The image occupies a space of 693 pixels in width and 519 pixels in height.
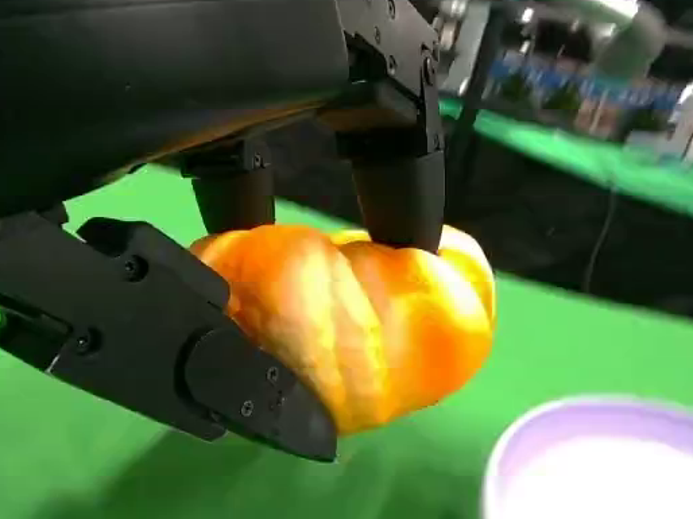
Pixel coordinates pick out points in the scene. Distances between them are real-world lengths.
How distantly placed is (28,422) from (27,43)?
0.17m

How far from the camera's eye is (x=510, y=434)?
182 mm

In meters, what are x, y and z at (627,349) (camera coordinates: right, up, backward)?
(0.191, -0.062, -0.356)

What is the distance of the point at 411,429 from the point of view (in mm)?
225

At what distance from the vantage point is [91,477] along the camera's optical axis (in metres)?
0.17

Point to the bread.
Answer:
[374, 320]

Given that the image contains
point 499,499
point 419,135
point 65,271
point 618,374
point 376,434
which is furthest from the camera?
point 618,374

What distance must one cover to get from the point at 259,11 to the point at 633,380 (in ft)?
1.04

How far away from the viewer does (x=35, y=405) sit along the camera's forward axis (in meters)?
0.19

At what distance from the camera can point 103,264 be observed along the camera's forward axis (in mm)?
82

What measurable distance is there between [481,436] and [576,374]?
4.24 inches

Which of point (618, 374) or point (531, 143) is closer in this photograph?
point (618, 374)

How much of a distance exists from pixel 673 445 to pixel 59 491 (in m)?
0.23

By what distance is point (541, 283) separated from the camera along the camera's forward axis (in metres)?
0.81

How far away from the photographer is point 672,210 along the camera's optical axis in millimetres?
731

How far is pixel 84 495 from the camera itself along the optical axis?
161mm

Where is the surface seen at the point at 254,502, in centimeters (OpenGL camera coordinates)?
(-2.9, -7.8, -17.2)

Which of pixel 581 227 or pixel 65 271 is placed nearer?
pixel 65 271
